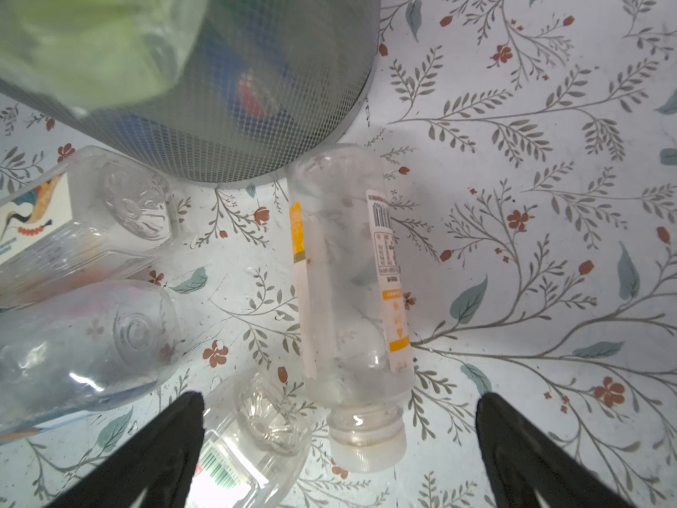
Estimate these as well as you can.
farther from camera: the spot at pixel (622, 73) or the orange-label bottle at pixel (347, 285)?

spot at pixel (622, 73)

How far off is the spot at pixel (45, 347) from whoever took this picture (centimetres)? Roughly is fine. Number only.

14

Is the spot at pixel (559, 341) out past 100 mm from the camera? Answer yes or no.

yes

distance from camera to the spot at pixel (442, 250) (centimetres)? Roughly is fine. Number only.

19

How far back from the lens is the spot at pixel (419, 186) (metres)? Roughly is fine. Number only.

0.19

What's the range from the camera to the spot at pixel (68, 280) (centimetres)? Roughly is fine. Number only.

16

